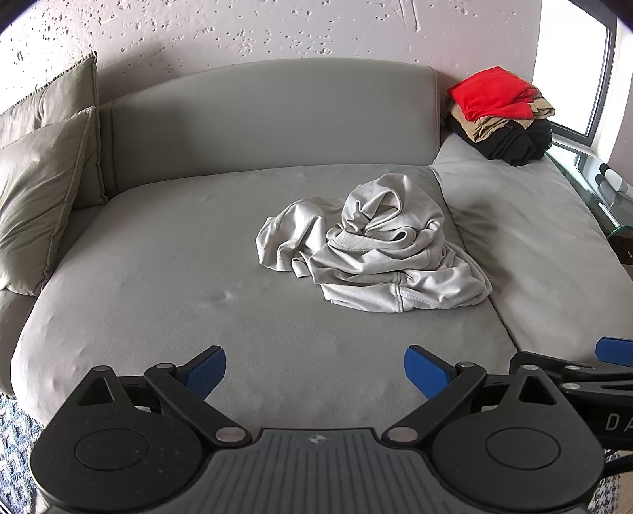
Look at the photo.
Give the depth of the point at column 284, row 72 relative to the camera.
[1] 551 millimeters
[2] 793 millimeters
[1]
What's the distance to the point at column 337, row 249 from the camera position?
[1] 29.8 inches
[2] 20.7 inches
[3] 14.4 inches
[3]
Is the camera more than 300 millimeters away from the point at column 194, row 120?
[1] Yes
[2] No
[1]
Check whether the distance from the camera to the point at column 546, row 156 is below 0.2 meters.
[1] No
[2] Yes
[1]
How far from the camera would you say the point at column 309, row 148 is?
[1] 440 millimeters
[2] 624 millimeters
[2]
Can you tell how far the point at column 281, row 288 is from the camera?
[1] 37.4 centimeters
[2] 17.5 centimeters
[1]
